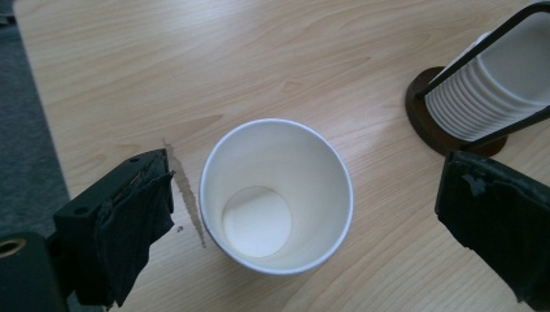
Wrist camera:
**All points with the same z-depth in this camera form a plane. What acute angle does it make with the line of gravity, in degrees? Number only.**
65

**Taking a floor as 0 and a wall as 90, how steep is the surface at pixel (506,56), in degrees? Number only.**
87

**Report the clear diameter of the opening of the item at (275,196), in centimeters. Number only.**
7.0

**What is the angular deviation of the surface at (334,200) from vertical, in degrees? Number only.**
4

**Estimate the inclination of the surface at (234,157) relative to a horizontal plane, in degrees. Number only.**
85

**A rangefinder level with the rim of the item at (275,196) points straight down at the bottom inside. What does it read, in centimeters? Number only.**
8.8

